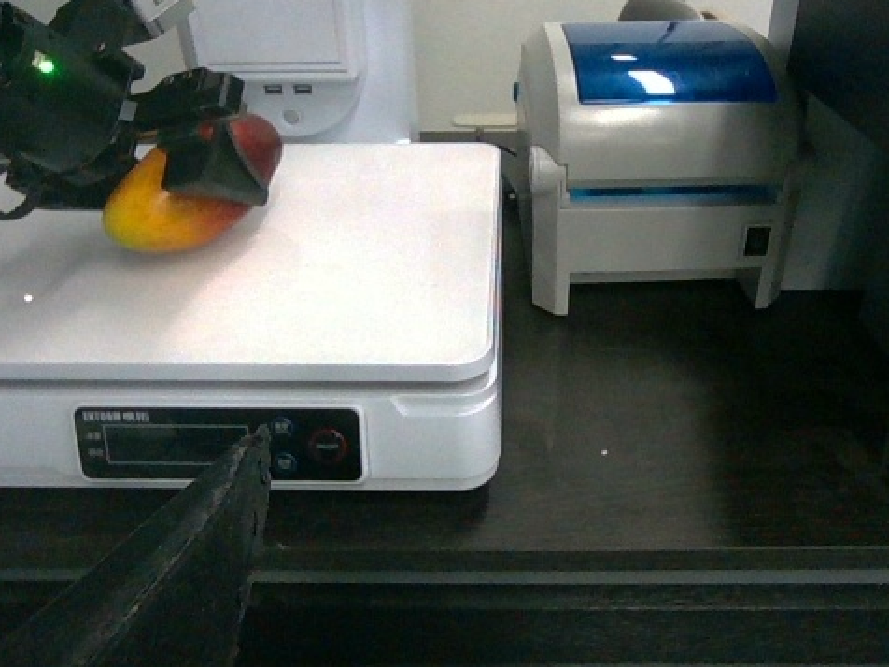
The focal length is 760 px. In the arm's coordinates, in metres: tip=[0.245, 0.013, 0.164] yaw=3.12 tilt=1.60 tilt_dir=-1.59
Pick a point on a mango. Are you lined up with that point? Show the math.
Mango: pixel (170, 213)
Where the gripper would land, going straight down: below the picture
Offset right in the picture ≈ -0.178 m
Offset up in the picture ≈ 0.266 m
Picture right, in the arm's axes = (cos(yaw), sin(yaw)) = (cos(3.12), sin(3.12)) = (-1.000, 0.022)
Picture up, in the arm's axes = (-sin(yaw), cos(yaw)) = (-0.022, -1.000)
Move = offset right × picture right + offset up × picture up = -0.178 × (-1.000, 0.022) + 0.266 × (-0.022, -1.000) = (0.172, -0.270) m
Goal = tip + move = (0.245, 0.013) + (0.172, -0.270) = (0.417, -0.257) m
Length of the move = √(0.172² + (-0.270)²) = 0.320 m
Lined up (within 0.02 m)? 0.320 ≥ 0.02, so no
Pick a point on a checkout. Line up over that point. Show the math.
Checkout: pixel (673, 383)
Where the gripper would land, going straight down: below the picture
Offset right in the picture ≈ 0.093 m
Offset up in the picture ≈ 0.302 m
Picture right, in the arm's axes = (cos(yaw), sin(yaw)) = (cos(3.12), sin(3.12)) = (-1.000, 0.022)
Picture up, in the arm's axes = (-sin(yaw), cos(yaw)) = (-0.022, -1.000)
Move = offset right × picture right + offset up × picture up = 0.093 × (-1.000, 0.022) + 0.302 × (-0.022, -1.000) = (-0.100, -0.300) m
Goal = tip + move = (0.245, 0.013) + (-0.100, -0.300) = (0.145, -0.287) m
Length of the move = √((-0.100)² + (-0.300)²) = 0.316 m
Lined up before moving (within 0.02 m)? 0.316 ≥ 0.02, so no
